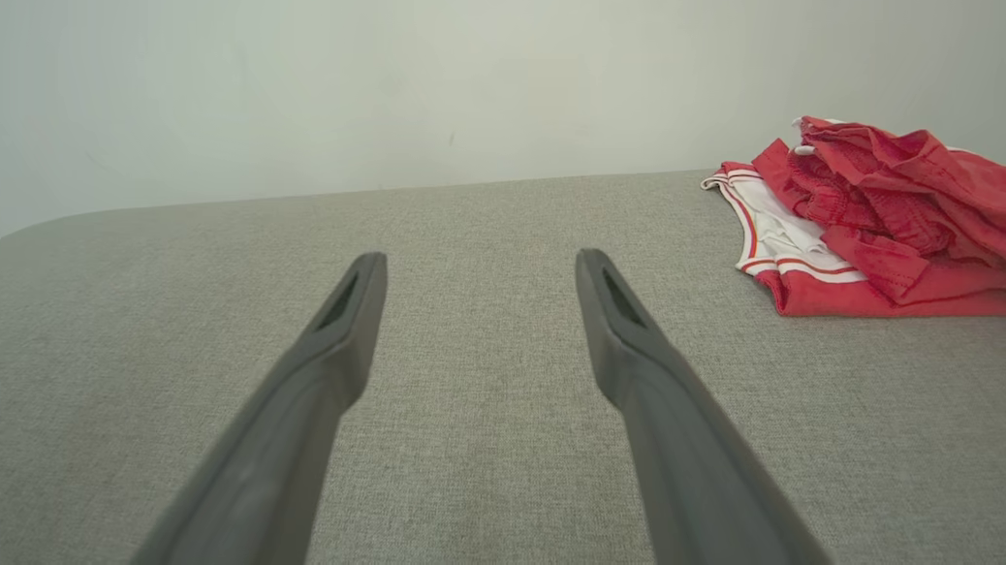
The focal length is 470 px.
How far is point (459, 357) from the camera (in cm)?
26.4
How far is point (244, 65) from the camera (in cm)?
63.5
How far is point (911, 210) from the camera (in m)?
0.26
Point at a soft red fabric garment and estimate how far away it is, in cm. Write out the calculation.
Pixel: (938, 219)
Opposite edges: (928, 300), (946, 147)
Span in the image = √((946 − 928)² + (300 − 147)²) = 154 px
Physical span ≈ 8.3 cm
Distance from the camera = focal length × physical span ÷ span in the image = 470 × 8.3 ÷ 154 = 25.3 cm
